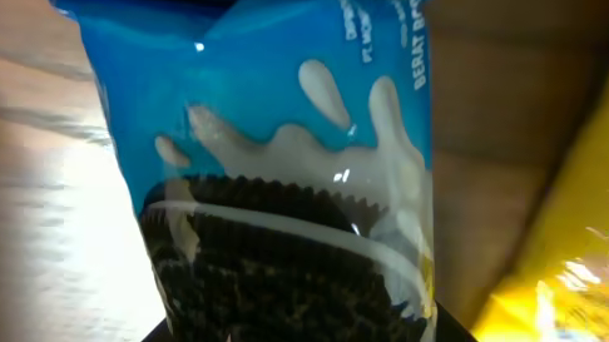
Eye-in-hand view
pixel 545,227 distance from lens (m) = 0.100
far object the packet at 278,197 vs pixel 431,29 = pixel 431,29
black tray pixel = not in frame
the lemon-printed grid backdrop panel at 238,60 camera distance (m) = not in this picture
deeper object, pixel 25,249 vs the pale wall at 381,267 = not in this picture
